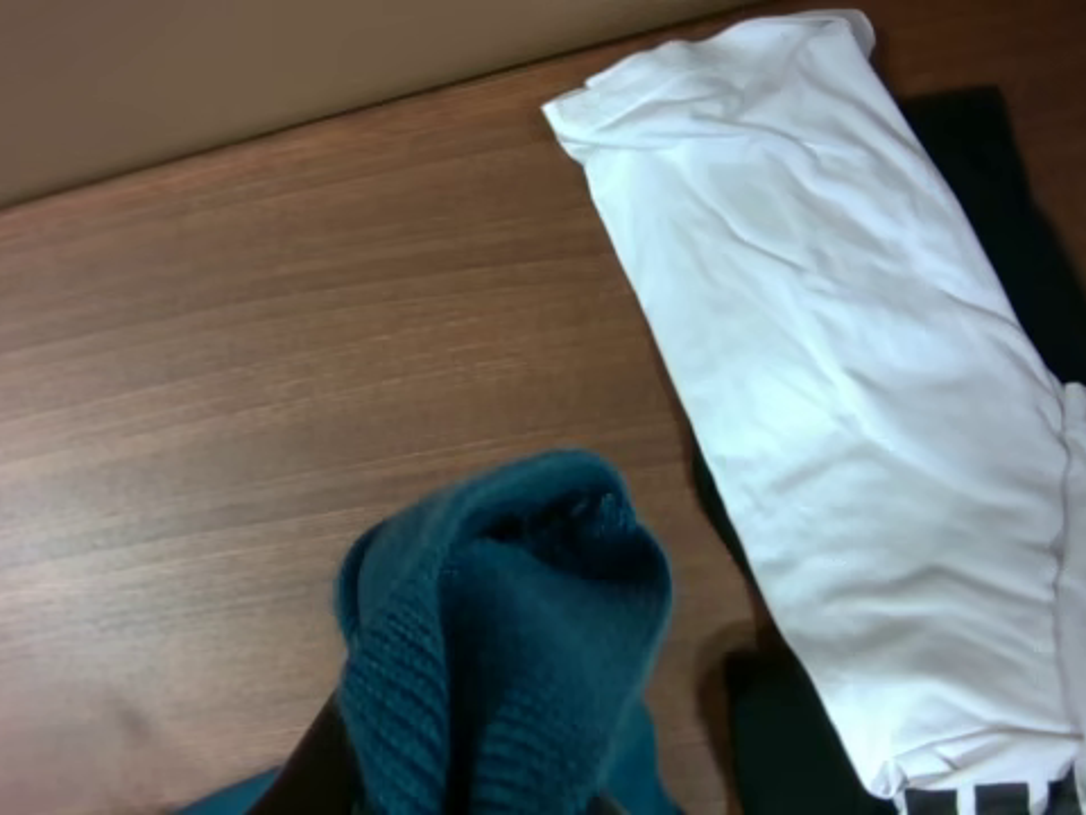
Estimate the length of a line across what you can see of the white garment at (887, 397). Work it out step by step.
True span ≈ 16.5 cm
Endpoints: (715, 476), (1024, 335)
Span in pixels = √((1024 − 715)² + (476 − 335)²) = 340 px
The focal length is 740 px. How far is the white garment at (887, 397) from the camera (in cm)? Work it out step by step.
Depth = focal length × true span ÷ span in pixels = 740 × 16.5 ÷ 340 = 35.9 cm
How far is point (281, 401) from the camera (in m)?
0.428
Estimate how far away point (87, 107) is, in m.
0.389
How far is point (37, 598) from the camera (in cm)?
43.1
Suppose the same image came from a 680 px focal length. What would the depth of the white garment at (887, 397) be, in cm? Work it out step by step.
Depth = focal length × true span ÷ span in pixels = 680 × 16.5 ÷ 340 = 33.0 cm
